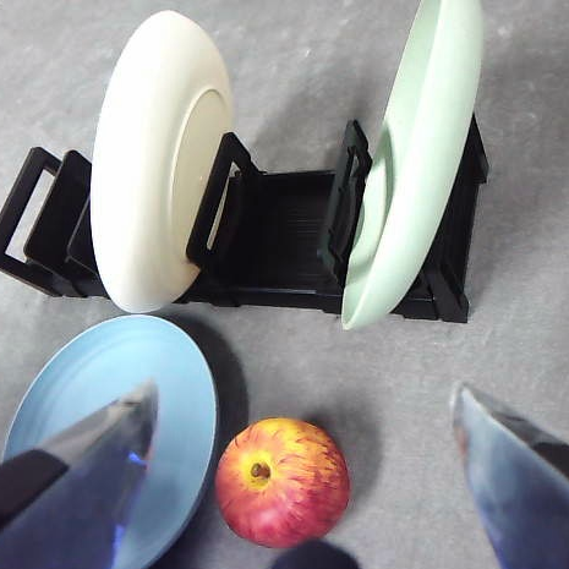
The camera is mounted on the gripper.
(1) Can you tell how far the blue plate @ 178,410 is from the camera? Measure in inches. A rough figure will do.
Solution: It's about 16 inches away.
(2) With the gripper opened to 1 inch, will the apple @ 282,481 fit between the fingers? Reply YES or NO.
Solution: NO
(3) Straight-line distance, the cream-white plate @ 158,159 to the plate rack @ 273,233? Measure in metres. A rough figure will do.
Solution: Close to 0.15 metres.
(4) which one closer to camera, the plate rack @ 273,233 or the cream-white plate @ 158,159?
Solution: The cream-white plate is closer to the camera.
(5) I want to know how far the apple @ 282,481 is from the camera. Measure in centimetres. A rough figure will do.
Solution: Looks like 29 centimetres.
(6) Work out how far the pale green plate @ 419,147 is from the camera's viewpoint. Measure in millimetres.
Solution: The camera is 214 millimetres from the pale green plate @ 419,147.
